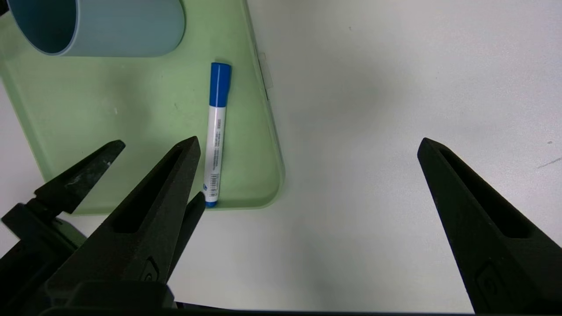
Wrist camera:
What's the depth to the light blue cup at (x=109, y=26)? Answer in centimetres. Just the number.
19.1

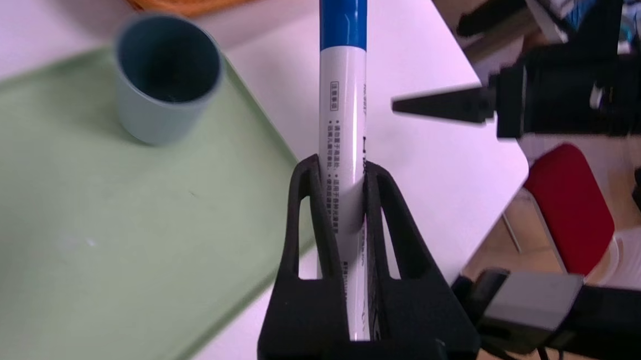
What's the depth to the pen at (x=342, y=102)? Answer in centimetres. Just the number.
11.1

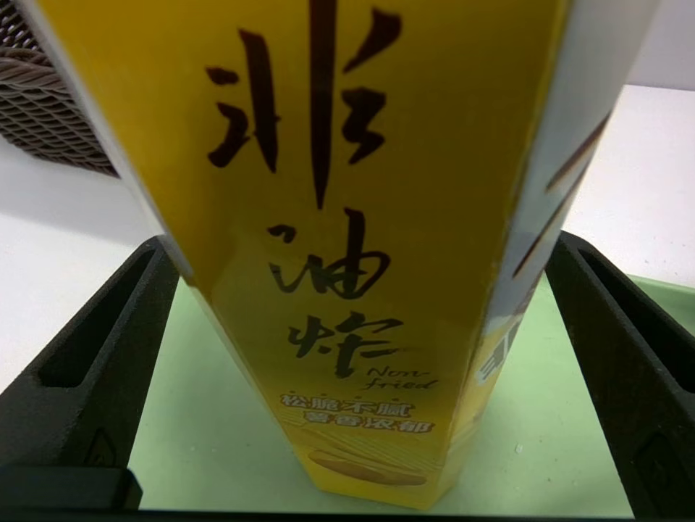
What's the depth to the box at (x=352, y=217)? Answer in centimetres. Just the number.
4.8

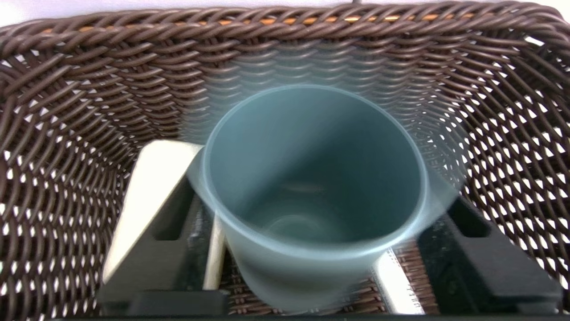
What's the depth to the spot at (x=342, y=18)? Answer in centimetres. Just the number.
15.4

